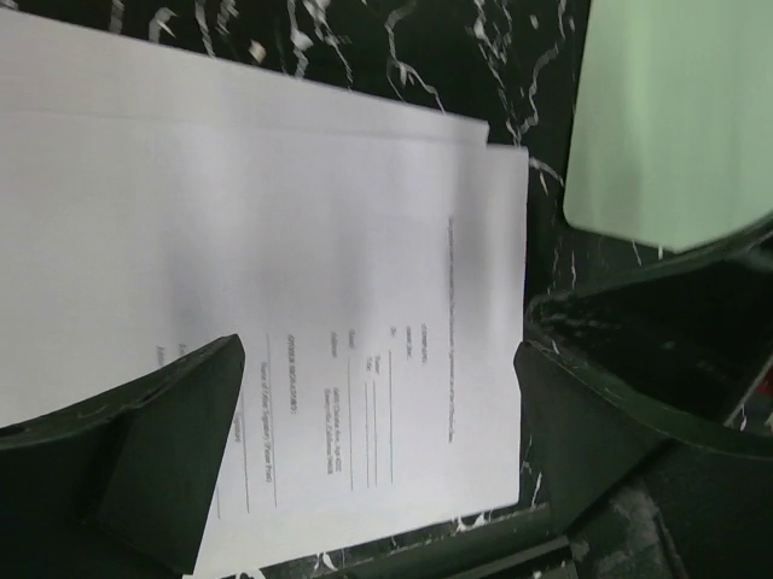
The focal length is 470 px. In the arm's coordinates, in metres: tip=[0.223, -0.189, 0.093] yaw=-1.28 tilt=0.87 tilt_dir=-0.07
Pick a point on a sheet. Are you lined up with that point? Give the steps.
Sheet: pixel (157, 240)
Going straight down, the gripper lands at: (316, 322)
Error right in the image ~ -0.068 m
Error up in the image ~ 0.037 m
Image right, in the arm's axes = (cos(yaw), sin(yaw)) = (cos(-1.28), sin(-1.28)) = (0.287, -0.958)
Image up, in the arm's axes = (-sin(yaw), cos(yaw)) = (0.958, 0.287)
Move = error right * image right + error up * image up = -0.068 * (0.287, -0.958) + 0.037 * (0.958, 0.287) = (0.016, 0.076) m
Goal = tip + move = (0.223, -0.189) + (0.016, 0.076) = (0.239, -0.113) m
Length of the move = sqrt(0.016**2 + 0.076**2) = 0.078 m
Lined up (within 0.02 m)? 0.078 >= 0.02, so no
